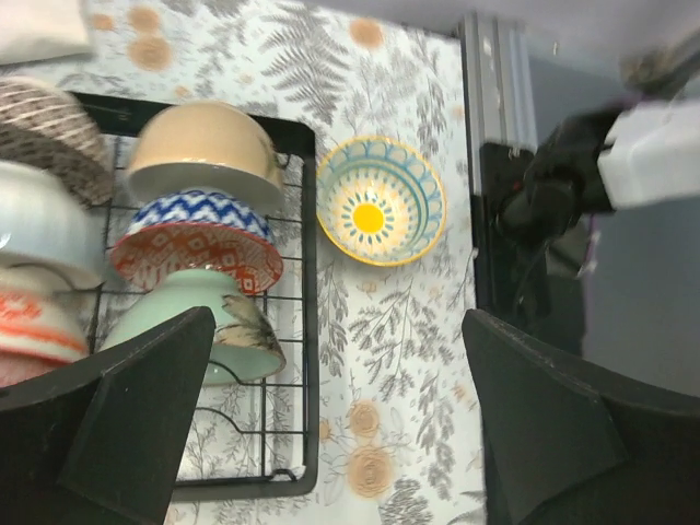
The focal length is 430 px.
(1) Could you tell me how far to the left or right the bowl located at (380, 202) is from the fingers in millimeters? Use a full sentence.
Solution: The side offset from the fingertips to the bowl located at (380, 202) works out to 38 millimeters to the right.
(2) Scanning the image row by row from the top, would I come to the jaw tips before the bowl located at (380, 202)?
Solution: No.
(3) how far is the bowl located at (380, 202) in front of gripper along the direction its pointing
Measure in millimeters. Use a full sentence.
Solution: To be level with the bowl located at (380, 202), the gripper must still advance 238 millimeters.
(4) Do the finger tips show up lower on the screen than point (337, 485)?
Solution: No.
